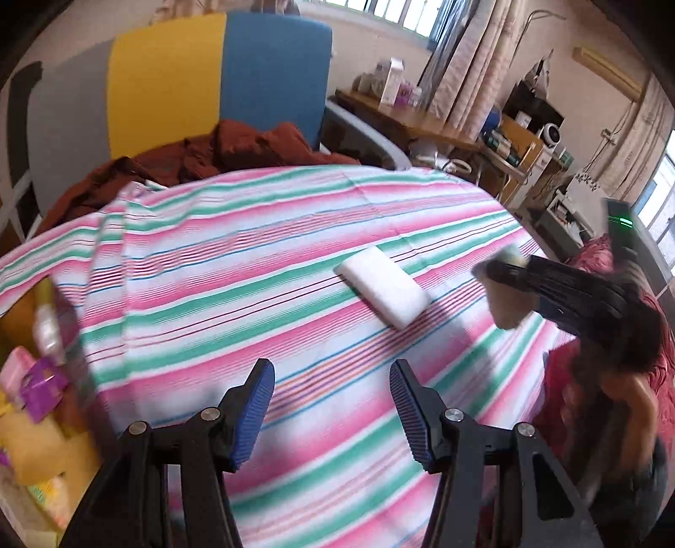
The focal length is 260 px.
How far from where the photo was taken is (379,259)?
290 mm

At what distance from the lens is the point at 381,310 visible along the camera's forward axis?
0.840 ft

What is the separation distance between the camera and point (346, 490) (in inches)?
6.12

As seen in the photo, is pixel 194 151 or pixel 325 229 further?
pixel 194 151

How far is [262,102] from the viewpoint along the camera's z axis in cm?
64.0

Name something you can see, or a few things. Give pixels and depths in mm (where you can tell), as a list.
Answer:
- cluttered wooden desk (404, 122): 733 mm
- gold tin (45, 294)
- white rectangular block (386, 292): 262 mm
- rust-red cloth (228, 147): 477 mm

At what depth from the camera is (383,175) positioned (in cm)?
42.8

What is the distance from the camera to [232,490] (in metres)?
0.137

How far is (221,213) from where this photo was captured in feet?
0.977

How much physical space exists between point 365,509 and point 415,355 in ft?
0.502

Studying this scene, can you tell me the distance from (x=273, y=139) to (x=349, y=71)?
3.131 ft

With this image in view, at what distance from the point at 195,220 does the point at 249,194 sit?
8.7 cm

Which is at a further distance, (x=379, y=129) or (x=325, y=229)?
(x=379, y=129)

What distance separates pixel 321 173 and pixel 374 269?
210 millimetres

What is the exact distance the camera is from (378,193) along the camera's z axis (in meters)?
0.396

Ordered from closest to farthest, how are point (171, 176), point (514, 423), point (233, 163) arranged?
point (514, 423) < point (233, 163) < point (171, 176)

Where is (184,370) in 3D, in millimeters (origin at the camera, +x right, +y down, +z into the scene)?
(-121, 63, 183)

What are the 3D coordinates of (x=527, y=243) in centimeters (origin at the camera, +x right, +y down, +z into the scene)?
(46.7, -12.0, 48.3)
